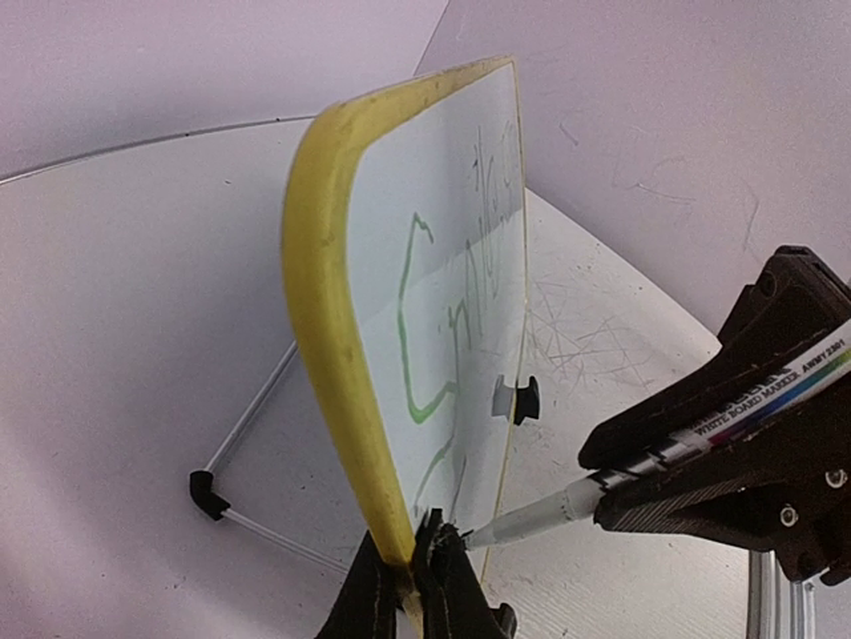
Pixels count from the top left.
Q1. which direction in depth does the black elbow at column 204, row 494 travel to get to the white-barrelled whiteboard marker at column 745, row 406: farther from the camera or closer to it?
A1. Closer.

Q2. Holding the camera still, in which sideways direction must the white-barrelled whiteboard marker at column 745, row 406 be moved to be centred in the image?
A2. Left.

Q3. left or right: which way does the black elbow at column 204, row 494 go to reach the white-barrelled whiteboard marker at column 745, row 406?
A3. Right.

